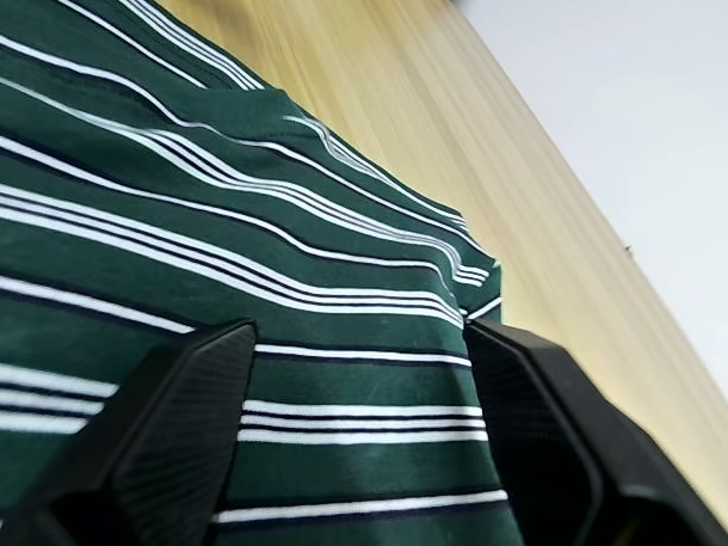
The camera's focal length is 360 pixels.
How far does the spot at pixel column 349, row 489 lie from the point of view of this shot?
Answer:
93 millimetres.
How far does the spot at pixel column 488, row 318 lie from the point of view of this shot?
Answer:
184 millimetres.
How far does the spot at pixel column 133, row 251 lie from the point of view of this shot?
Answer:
98 millimetres.
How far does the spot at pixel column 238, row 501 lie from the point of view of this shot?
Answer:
79 millimetres.
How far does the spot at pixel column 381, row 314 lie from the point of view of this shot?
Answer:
132 millimetres.
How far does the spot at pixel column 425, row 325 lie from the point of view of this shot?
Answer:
137 millimetres.
